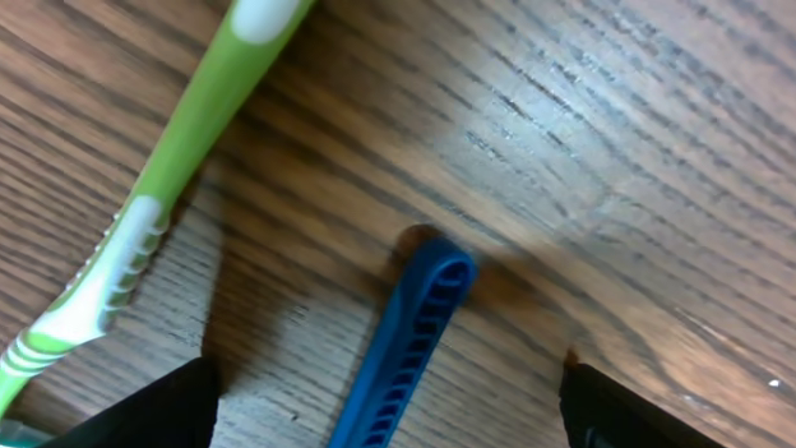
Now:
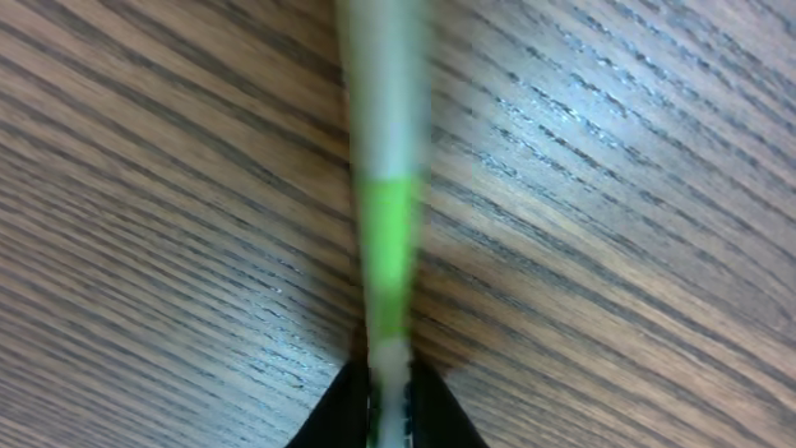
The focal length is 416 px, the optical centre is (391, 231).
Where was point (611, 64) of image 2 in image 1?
out of view
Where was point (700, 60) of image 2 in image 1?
out of view
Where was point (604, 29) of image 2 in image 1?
out of view
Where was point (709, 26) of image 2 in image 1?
out of view
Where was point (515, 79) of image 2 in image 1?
out of view
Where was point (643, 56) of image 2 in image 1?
out of view
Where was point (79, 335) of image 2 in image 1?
out of view
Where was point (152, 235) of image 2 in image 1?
out of view
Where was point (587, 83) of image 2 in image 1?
out of view
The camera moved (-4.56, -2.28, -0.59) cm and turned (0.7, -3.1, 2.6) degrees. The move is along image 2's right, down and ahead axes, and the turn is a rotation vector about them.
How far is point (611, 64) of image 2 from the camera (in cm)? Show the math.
Same point in image 1: out of view, so can't triangulate
Depth ≈ 7.3 cm
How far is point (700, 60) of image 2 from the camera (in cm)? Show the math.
Same point in image 1: out of view, so can't triangulate
Depth ≈ 7.3 cm
